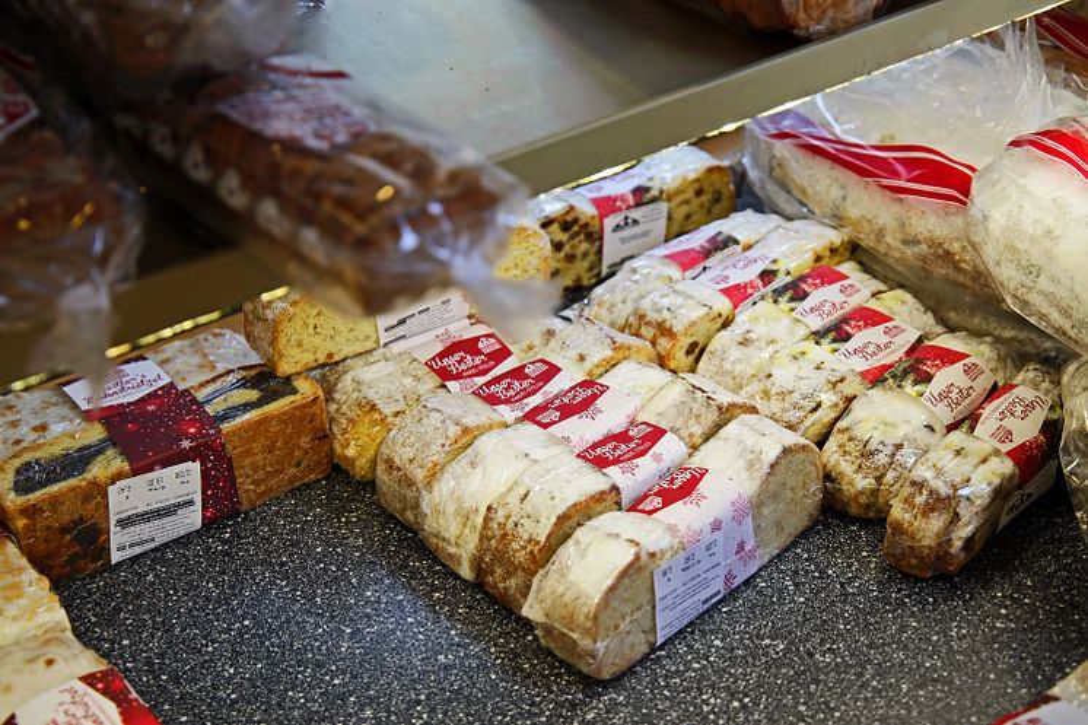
Q1. How far is point (x=505, y=506) from me, looking through this camera in centimeters? A rough figure will do.
A1. 98 centimeters or so.

Q2. Does the stollen loaf at (x=659, y=530) or point (x=327, y=273) sit farther from the camera?
A2. The stollen loaf at (x=659, y=530) is further.

Q3. how far apart point (x=327, y=273) and the stollen loaf at (x=659, y=530)
Report lengths in centimeters. A rough figure will do.
A3. It's about 35 centimeters.

